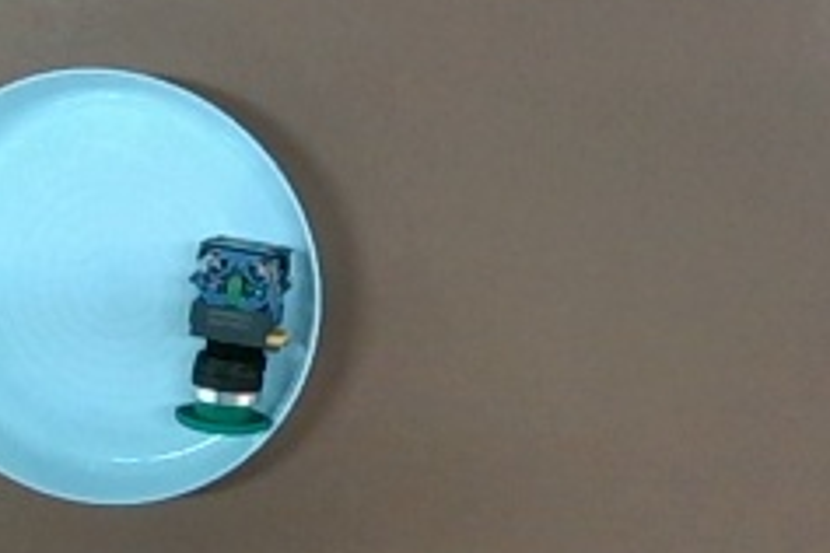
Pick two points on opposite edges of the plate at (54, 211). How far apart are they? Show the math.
Actual size ≈ 18.2 cm
Edges: (101, 71), (101, 502)
Size in the image = 502 − 71 = 431 px
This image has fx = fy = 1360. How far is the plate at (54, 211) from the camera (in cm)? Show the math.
Distance = focal length × actual size / size in the image = 1360 × 18.2 / 431 = 57.4 cm
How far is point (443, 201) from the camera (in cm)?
56.9
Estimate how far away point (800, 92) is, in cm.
55.6
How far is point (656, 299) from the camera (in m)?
0.571
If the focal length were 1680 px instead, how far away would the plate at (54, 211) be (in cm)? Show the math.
Distance = focal length × actual size / size in the image = 1680 × 18.2 / 431 = 70.9 cm
